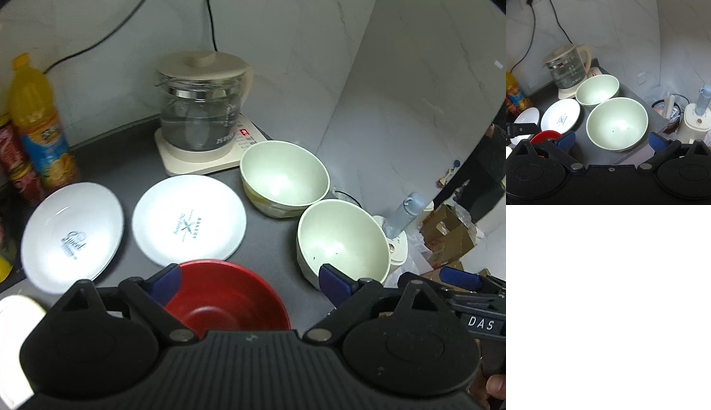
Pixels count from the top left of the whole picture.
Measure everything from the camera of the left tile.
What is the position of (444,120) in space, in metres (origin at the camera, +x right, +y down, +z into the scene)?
(0.671, -0.312, 0.564)

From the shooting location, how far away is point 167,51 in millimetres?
362

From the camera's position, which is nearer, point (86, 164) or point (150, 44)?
point (150, 44)

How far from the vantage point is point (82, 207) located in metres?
0.32

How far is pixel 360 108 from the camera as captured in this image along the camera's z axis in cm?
83.9

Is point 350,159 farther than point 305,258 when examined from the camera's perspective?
Yes

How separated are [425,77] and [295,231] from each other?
2.449 feet

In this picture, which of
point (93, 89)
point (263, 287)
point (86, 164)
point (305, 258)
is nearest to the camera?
point (263, 287)

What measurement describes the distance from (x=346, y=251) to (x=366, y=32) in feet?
2.81

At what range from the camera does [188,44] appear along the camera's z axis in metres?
0.38

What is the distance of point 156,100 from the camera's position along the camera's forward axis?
43.3 centimetres

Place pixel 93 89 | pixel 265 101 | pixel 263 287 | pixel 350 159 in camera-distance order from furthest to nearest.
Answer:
1. pixel 350 159
2. pixel 265 101
3. pixel 93 89
4. pixel 263 287

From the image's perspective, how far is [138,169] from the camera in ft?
1.36

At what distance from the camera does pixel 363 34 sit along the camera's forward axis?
640 millimetres

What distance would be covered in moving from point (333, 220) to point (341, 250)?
0.182 feet

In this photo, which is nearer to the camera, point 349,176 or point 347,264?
point 347,264

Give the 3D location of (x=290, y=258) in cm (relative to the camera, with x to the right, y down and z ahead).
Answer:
(5.9, 7.5, 35.5)

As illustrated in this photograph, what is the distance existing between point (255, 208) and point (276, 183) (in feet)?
0.23

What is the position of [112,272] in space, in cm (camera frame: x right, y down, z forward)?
(-20.3, 9.1, 28.9)

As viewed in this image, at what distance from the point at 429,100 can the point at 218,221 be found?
0.82m

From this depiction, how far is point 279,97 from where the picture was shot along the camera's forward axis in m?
0.68

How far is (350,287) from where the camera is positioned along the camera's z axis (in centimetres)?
10.6
